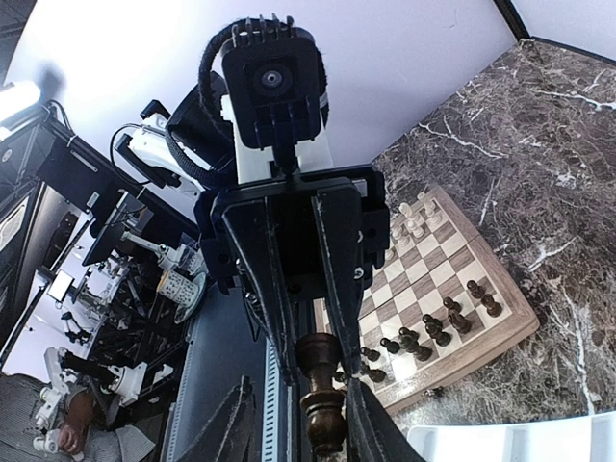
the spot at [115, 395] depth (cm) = 96
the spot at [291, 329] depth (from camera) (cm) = 11
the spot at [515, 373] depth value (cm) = 27
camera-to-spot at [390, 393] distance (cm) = 35
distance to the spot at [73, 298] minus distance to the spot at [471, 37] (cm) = 223
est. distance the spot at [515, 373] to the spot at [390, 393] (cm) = 15
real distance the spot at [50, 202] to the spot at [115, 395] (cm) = 426
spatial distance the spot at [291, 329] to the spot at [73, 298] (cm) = 367
